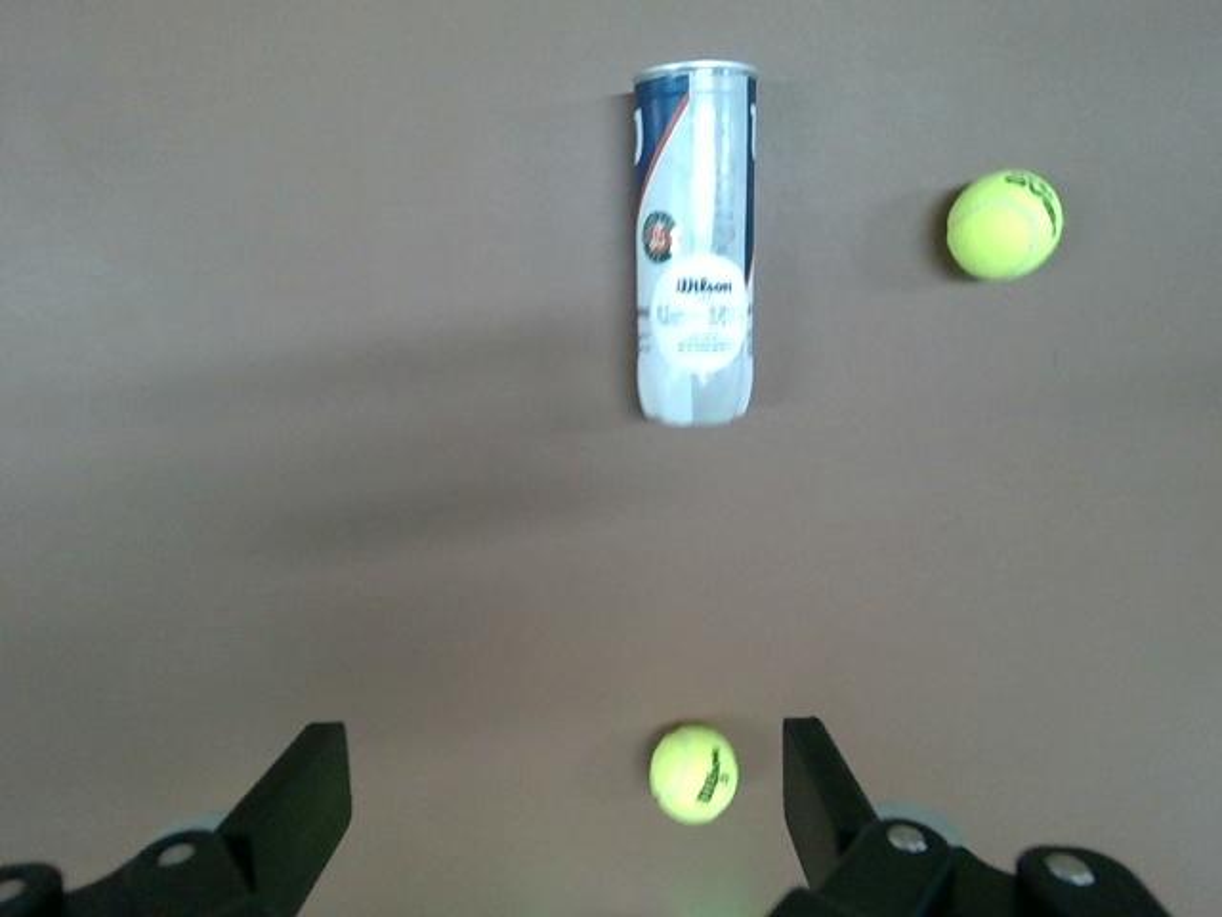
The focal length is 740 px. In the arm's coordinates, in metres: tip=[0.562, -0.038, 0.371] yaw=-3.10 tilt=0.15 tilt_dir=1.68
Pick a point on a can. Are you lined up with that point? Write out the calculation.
Can: pixel (692, 241)
Going straight down, the gripper lands at: (589, 405)
Error right in the picture ≈ 0.065 m
Error up in the picture ≈ 0.111 m
Picture right, in the arm's axes = (cos(yaw), sin(yaw)) = (cos(-3.10), sin(-3.10)) = (-0.999, -0.042)
Picture up, in the arm's axes = (-sin(yaw), cos(yaw)) = (0.042, -0.999)
Move = error right * picture right + error up * picture up = 0.065 * (-0.999, -0.042) + 0.111 * (0.042, -0.999) = (-0.060, -0.114) m
Target = tip + move = (0.562, -0.038) + (-0.060, -0.114) = (0.502, -0.152) m
Length of the move = sqrt((-0.060)^2 + (-0.114)^2) = 0.129 m
Lined up (within 0.02 m)? 0.129 >= 0.02, so no
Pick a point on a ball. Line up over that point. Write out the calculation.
Ball: pixel (1005, 224)
Going straight down, the gripper lands at: (589, 405)
Error right in the picture ≈ 0.259 m
Error up in the picture ≈ 0.120 m
Picture right, in the arm's axes = (cos(yaw), sin(yaw)) = (cos(-3.10), sin(-3.10)) = (-0.999, -0.042)
Picture up, in the arm's axes = (-sin(yaw), cos(yaw)) = (0.042, -0.999)
Move = error right * picture right + error up * picture up = 0.259 * (-0.999, -0.042) + 0.120 * (0.042, -0.999) = (-0.254, -0.131) m
Target = tip + move = (0.562, -0.038) + (-0.254, -0.131) = (0.308, -0.169) m
Length of the move = sqrt((-0.254)^2 + (-0.131)^2) = 0.286 m
Lined up before moving (within 0.02 m)? 0.286 >= 0.02, so no
